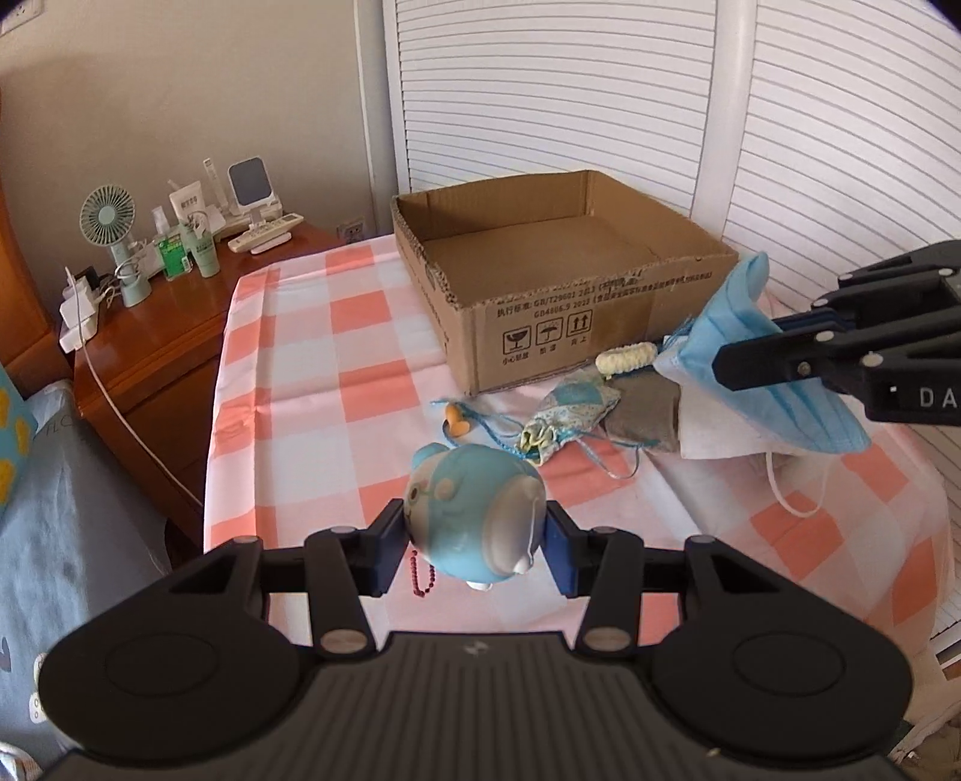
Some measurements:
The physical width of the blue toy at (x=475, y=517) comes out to 4.3cm.
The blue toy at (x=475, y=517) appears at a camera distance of 12.2cm.
